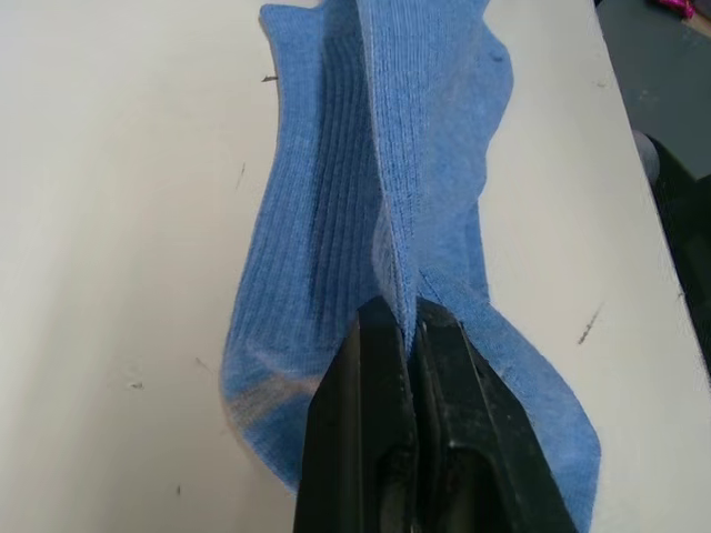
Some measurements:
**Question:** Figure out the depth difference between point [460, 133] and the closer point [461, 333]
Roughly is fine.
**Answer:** 0.08 meters

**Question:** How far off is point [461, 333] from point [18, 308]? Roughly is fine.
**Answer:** 0.12 meters

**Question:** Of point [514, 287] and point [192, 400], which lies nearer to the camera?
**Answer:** Point [192, 400]

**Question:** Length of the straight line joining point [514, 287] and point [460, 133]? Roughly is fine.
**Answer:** 0.06 meters

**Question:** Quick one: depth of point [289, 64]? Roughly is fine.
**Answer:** 0.18 meters

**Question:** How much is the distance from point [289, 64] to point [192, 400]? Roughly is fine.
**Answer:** 0.13 meters

